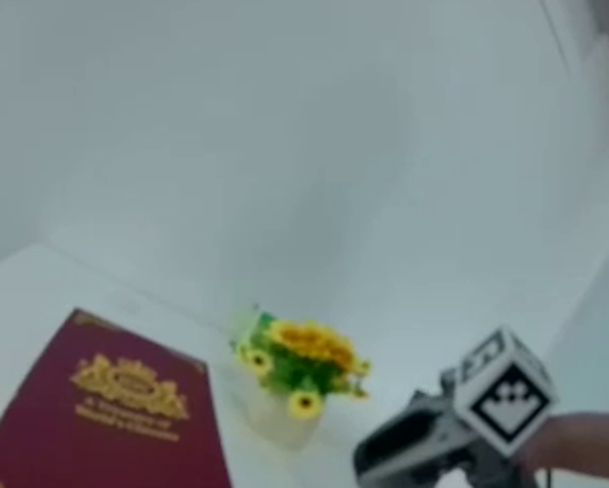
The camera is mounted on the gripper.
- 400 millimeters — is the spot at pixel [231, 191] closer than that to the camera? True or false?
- False.
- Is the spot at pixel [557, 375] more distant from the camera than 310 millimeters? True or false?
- True.
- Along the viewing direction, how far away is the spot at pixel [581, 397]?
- 577 millimeters.
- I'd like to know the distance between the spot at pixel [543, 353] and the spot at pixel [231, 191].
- 1021 millimeters.
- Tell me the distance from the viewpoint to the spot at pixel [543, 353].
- 756 millimeters.
